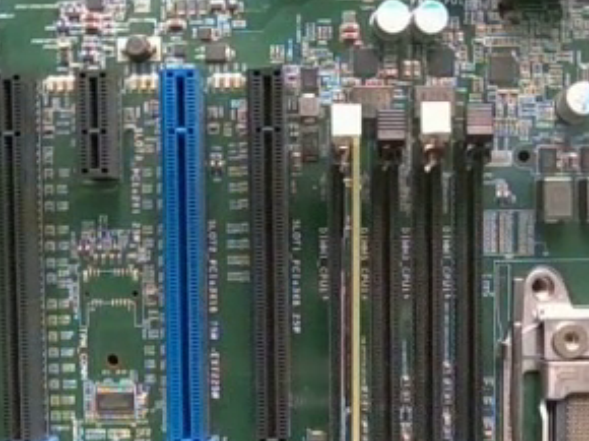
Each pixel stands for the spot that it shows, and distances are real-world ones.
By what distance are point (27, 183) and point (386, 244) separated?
8.9 cm

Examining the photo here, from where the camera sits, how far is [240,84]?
201 mm

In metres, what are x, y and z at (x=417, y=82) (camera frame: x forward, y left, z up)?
(0.200, -0.030, 0.034)

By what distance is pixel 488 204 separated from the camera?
0.651 feet

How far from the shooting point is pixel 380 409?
196 millimetres

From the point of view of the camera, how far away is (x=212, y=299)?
200 millimetres

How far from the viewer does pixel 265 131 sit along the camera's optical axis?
19.4cm

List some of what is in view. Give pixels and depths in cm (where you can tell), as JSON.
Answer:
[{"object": "ram", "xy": [356, 346]}, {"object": "motherboard", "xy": [94, 309], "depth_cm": 20.0}]

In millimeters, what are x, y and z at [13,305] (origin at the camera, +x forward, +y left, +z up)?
(197, 69, -21)

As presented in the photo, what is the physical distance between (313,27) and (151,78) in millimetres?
42

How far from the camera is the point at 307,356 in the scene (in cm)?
19.9

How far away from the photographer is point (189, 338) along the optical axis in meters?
0.192

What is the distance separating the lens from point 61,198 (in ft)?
0.660

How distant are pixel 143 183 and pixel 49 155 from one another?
0.080 ft
